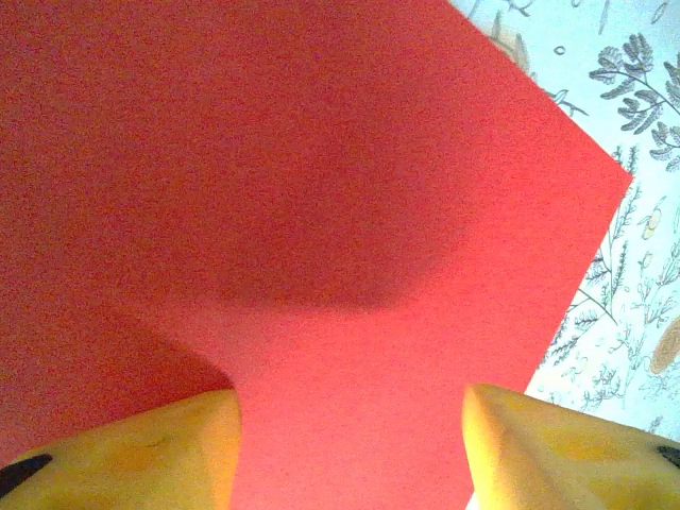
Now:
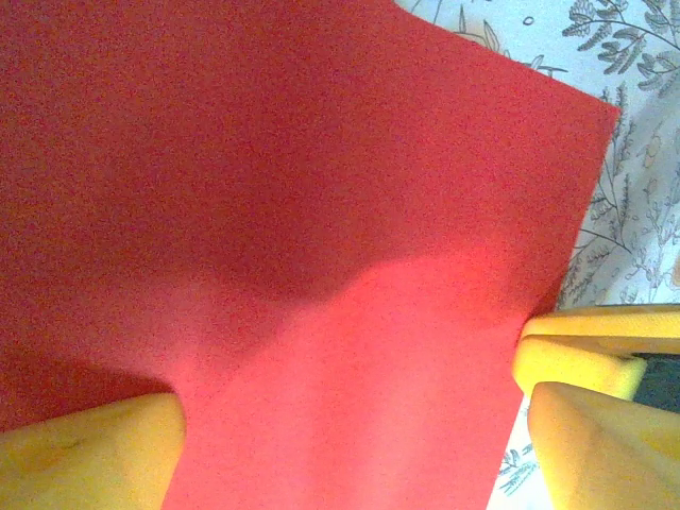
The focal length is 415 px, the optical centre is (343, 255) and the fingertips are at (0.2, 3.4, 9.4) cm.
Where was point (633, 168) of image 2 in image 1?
[633, 236]
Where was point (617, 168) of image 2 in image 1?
[618, 232]
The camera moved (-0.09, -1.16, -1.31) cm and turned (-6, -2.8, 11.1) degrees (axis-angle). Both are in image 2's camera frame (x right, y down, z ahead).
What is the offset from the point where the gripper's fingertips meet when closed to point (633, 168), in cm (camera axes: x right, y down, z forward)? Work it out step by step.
Same point in image 1: (633, 236)
Lens distortion: small
Without the rotation = (633, 236) rotated by (6, 2.8, -11.1) degrees = (656, 130)
Parallax in y = 130 - 168 = -38 px
Pixels from centre = 130 - 255 = -125 px
Depth = (focal length * move down - pixels from centre * move ahead) / parallax = (415 * (-1.16) - (-125) * (-1.31)) / (-38) = (-481.4 - 163.75) / (-38) = -645.15 / (-38) = 17.0 cm
Right of the camera = (x - centre x) * depth / focal length = (633 - 343) * 17.0 / 415 = 11.9 cm
Down from the camera = (y - centre y) * depth / focal length = (168 - 255) * 17.0 / 415 = -3.6 cm
Offset = (right, down, depth) - fingertips = (11.9, -3.6, 17.0) - (0.2, 3.4, 9.4) = (11.7, -7.0, 7.6) cm
If I closed now, would that point be between the fingertips? no
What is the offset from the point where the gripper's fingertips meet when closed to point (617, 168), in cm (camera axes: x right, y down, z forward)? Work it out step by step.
Same point in image 1: (618, 232)
Lens distortion: small
Without the rotation = (618, 232) rotated by (6, 2.8, -11.1) degrees = (639, 129)
Parallax in y = 129 - 168 = -39 px
Pixels from centre = 129 - 255 = -126 px
Depth = (focal length * move down - pixels from centre * move ahead) / parallax = (415 * (-1.16) - (-126) * (-1.31)) / (-39) = (-481.4 - 165.06) / (-39) = -646.46 / (-39) = 16.6 cm
Right of the camera = (x - centre x) * depth / focal length = (617 - 343) * 16.6 / 415 = 11.0 cm
Down from the camera = (y - centre y) * depth / focal length = (168 - 255) * 16.6 / 415 = -3.5 cm
Offset = (right, down, depth) - fingertips = (11.0, -3.5, 16.6) - (0.2, 3.4, 9.4) = (10.8, -6.9, 7.2) cm
If I closed now, would that point be between the fingertips? no
